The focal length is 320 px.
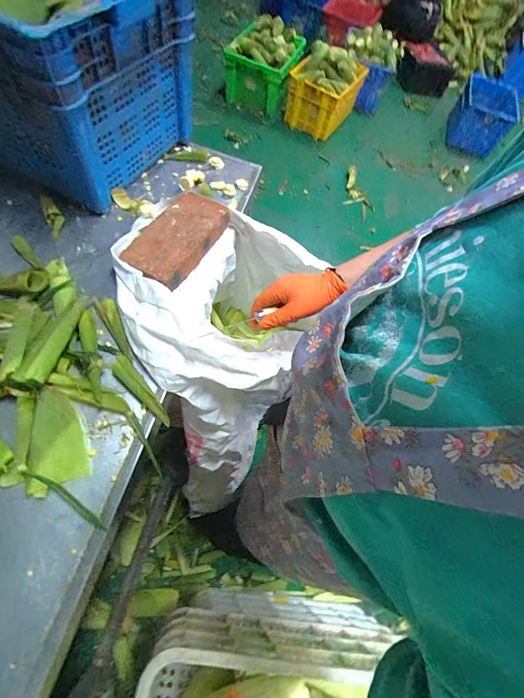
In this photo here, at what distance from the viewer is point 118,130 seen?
63.9 cm

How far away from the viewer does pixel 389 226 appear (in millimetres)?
2274

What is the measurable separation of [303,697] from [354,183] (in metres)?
2.439

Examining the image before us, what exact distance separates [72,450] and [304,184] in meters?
2.125

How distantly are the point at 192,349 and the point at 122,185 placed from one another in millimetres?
461

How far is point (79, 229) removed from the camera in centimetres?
64.9

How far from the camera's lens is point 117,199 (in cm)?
69.1

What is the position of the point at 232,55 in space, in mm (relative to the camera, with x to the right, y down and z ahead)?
(-190, -1890, 2064)

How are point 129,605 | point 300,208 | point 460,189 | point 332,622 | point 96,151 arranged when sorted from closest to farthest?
point 96,151 < point 332,622 < point 129,605 < point 300,208 < point 460,189

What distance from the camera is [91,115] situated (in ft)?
1.843

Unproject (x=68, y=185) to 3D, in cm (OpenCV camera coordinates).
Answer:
(-39.2, -33.2, 65.2)

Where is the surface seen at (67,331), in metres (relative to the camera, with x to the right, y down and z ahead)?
(-0.303, -0.027, 0.502)

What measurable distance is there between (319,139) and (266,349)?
7.356 ft

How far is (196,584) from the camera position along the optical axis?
105.1cm

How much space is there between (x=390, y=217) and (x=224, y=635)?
2427mm

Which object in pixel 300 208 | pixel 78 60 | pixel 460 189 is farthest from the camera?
pixel 460 189

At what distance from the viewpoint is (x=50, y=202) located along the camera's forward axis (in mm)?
647

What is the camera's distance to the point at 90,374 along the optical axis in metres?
0.487

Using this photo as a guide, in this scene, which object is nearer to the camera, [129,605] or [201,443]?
[201,443]

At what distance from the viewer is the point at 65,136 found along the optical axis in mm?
564

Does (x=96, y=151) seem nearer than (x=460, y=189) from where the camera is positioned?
Yes

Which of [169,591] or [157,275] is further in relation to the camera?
[169,591]

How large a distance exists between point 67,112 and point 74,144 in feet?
0.237
